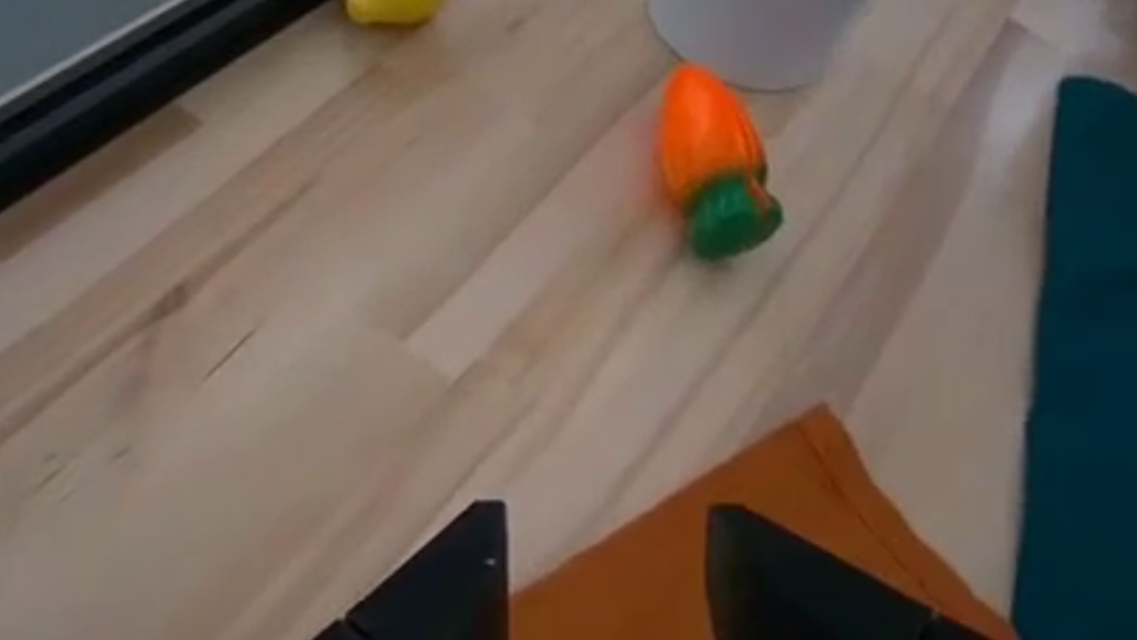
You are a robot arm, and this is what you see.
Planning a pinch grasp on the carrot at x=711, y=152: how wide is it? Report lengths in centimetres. approx. 3.7 centimetres
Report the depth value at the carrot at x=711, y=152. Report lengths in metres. approx. 0.351 metres
